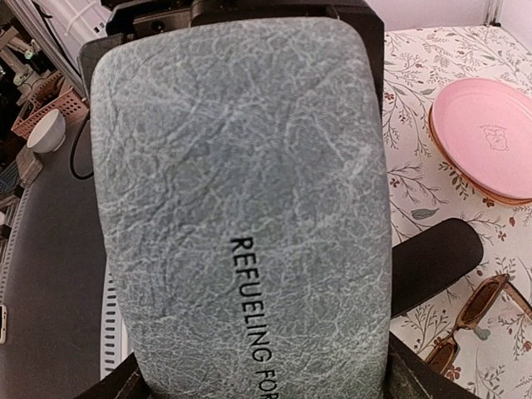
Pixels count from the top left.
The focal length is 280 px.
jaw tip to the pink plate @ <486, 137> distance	0.369 metres
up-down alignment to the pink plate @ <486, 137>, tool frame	up 0.036 metres
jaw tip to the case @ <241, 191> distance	0.066 metres
